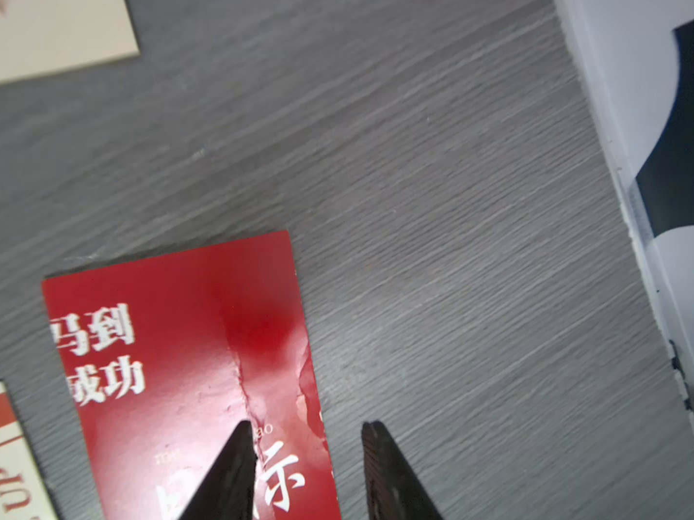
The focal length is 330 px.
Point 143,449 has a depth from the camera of 0.13 m.
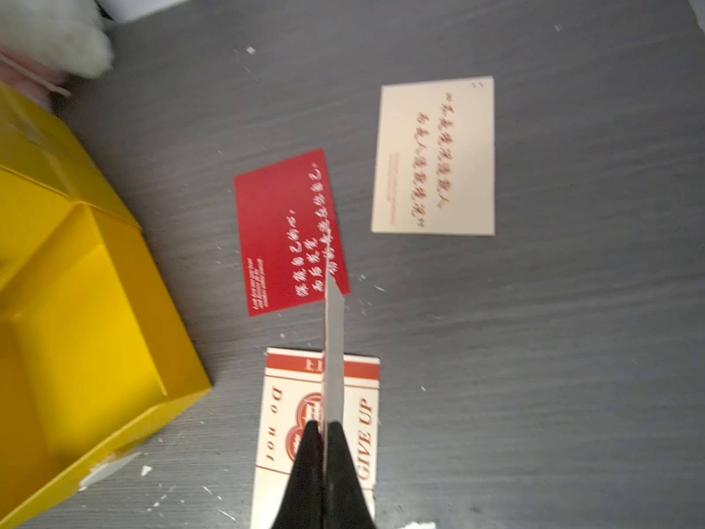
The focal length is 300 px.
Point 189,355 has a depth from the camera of 0.26 m.
